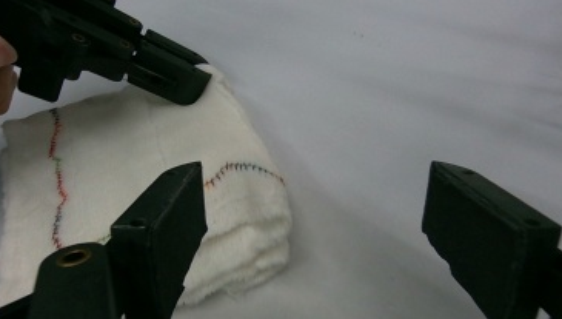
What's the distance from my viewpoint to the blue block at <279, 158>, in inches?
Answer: I don't see the blue block anywhere in the frame.
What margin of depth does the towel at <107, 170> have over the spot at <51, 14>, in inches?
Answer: Approximately 1.4 in
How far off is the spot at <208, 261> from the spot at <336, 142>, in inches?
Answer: Approximately 3.3 in
